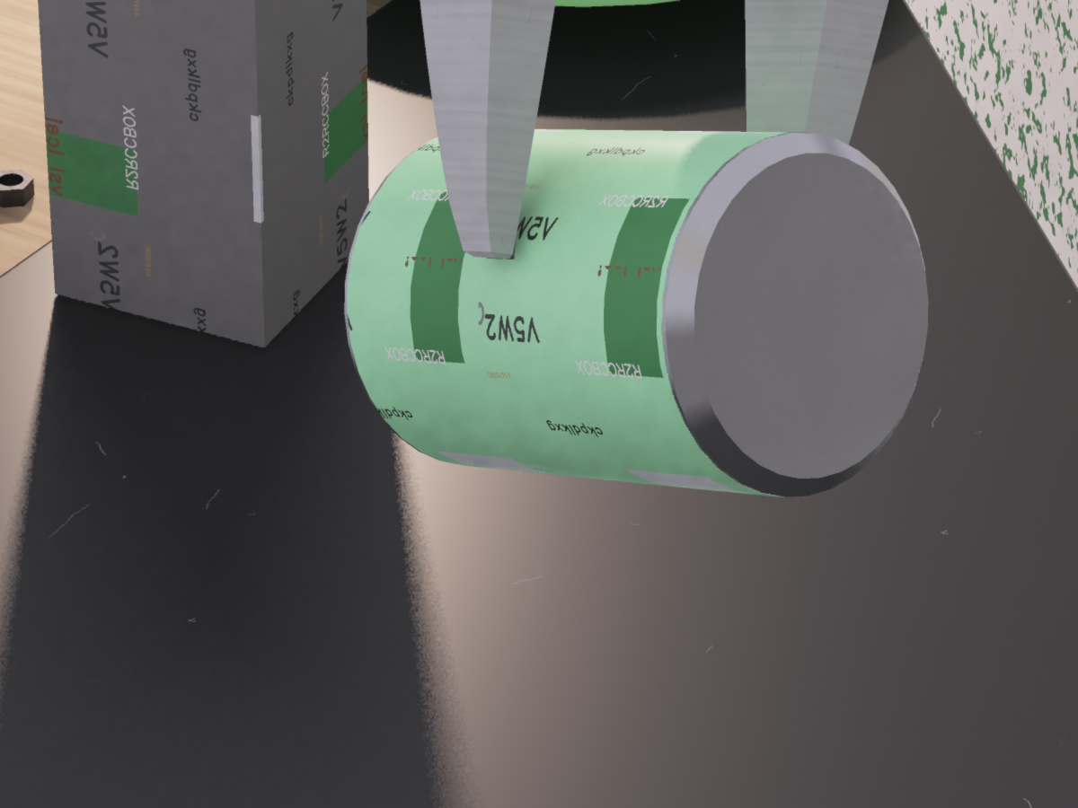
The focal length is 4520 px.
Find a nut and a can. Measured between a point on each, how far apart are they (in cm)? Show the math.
Nut: pixel (15, 188), depth ≈ 147.6 cm
Can: pixel (649, 312), depth ≈ 89.4 cm
Gap in the image plane ≈ 20.0 cm
Depth gap = 147.6 − 89.4 = 58.2 cm
Straight-line distance = √(gap in the image plane² + depth gap²) = √(20.0² + 58.2²) = 61.5 cm
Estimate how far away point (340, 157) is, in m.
1.426
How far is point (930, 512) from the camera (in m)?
1.335
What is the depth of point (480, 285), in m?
0.933
